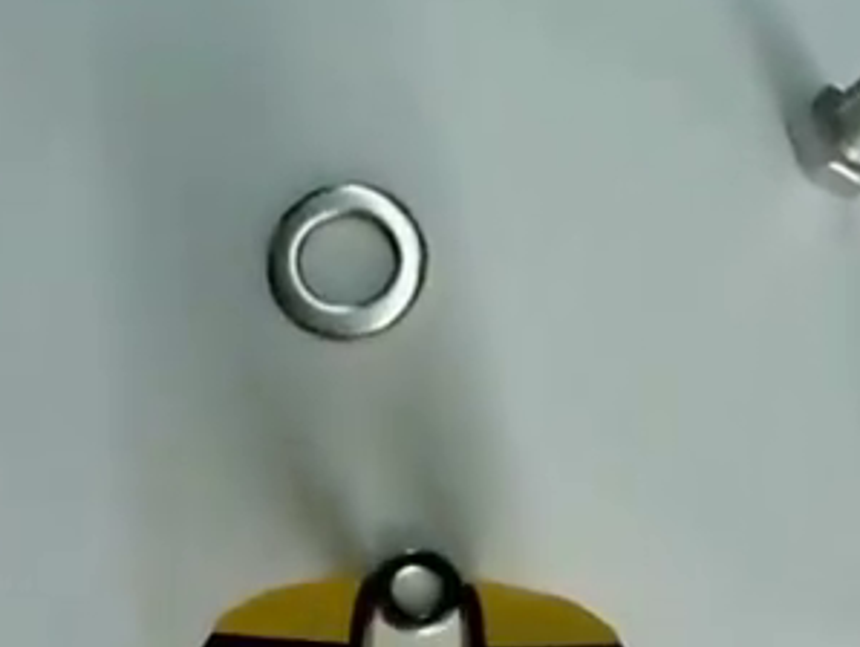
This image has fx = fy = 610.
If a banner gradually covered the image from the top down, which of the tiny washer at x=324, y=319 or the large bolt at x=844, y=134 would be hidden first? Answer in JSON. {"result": "the large bolt"}
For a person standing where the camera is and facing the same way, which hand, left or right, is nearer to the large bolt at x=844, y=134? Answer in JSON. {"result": "right"}
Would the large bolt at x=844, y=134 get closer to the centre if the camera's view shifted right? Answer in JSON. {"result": "yes"}
